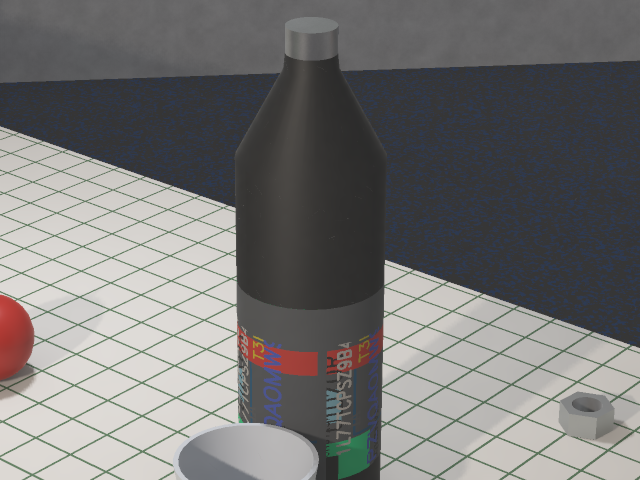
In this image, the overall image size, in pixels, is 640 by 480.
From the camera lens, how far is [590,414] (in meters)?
1.238

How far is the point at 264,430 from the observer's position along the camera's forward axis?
110.2cm

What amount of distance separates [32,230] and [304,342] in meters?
0.528

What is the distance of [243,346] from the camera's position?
43.53 inches

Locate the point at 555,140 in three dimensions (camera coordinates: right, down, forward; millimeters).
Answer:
(543, -229, 4304)

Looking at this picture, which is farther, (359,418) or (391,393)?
(391,393)

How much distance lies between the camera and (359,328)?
108.5 cm

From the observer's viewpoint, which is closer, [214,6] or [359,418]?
[359,418]

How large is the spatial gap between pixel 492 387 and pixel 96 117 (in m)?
3.209

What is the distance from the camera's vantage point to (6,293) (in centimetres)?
143.9

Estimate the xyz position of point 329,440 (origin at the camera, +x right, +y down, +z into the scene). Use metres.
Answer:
(0.006, 0.119, 1.105)

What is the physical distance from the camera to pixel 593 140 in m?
4.305

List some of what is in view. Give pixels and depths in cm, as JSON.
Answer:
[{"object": "bottle", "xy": [312, 259], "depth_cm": 105.5}]

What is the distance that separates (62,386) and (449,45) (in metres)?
3.531

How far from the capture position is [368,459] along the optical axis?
1130 mm

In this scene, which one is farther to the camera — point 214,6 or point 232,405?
point 214,6

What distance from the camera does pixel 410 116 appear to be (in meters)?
4.442

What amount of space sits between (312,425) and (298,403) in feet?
0.055
